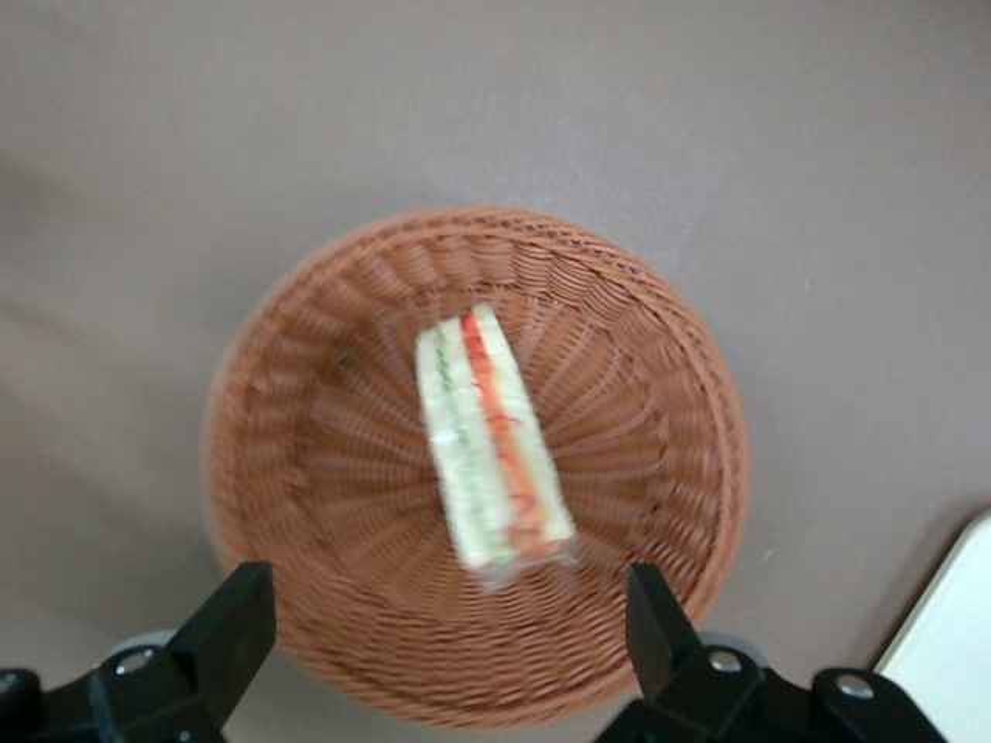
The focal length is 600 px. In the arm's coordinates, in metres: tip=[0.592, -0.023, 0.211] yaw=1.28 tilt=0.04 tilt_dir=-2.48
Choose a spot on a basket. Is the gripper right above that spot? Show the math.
Basket: pixel (310, 465)
Where the gripper would land: (479, 456)
Error right in the picture ≈ -0.105 m
Error up in the picture ≈ -0.025 m
Picture right, in the arm's axes = (cos(yaw), sin(yaw)) = (cos(1.28), sin(1.28)) = (0.287, 0.958)
Picture up, in the arm's axes = (-sin(yaw), cos(yaw)) = (-0.958, 0.287)
Move = error right × picture right + error up × picture up = -0.105 × (0.287, 0.958) + (-0.025) × (-0.958, 0.287) = (-0.006, -0.108) m
Target = tip + move = (0.592, -0.023) + (-0.006, -0.108) = (0.586, -0.131) m
Length of the move = √((-0.006)² + (-0.108)²) = 0.108 m
Lined up (within 0.02 m)? 0.108 ≥ 0.02, so no
